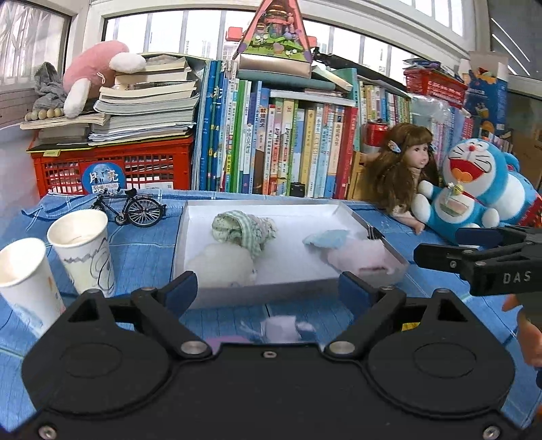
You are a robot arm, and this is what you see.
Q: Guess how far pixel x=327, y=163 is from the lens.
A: 59.4 cm or so.
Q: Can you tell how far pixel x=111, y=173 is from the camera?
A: 43.2 cm or so.
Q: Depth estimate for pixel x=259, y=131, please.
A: Pixel x=259, y=131 sits about 51.7 cm away.
